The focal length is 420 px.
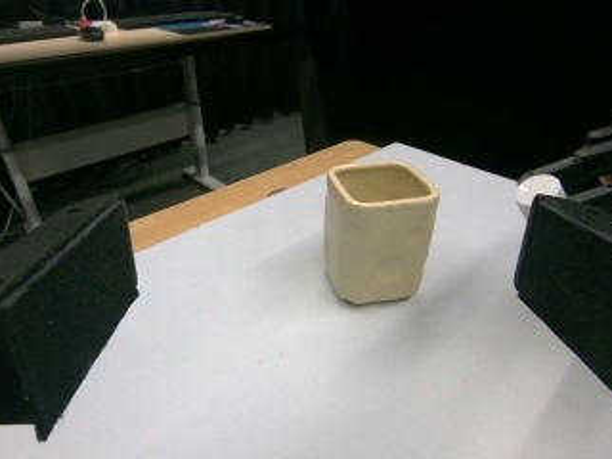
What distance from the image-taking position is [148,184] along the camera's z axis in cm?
207.1

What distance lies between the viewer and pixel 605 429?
28.1 cm

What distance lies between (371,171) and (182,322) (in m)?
0.221

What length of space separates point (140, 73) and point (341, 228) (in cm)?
209.8

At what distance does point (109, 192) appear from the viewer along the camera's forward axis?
6.598 feet

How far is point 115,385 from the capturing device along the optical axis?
1.018 feet

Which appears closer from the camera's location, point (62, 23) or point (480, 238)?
point (480, 238)

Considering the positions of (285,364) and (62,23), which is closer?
(285,364)

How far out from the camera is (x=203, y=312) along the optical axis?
0.378 metres

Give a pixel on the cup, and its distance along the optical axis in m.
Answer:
[379, 234], 0.336 m

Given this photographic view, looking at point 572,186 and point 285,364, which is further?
point 285,364

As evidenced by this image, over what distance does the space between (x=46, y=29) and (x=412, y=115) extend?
4.068 feet

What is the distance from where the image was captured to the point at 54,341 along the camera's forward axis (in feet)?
0.221

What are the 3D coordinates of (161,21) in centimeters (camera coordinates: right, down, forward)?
(-53.2, -76.4, 150.9)

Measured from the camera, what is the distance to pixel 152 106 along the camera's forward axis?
7.180 ft

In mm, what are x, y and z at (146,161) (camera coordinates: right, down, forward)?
(-903, -383, 2321)

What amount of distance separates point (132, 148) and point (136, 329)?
64.77 inches

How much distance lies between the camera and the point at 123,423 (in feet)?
0.933
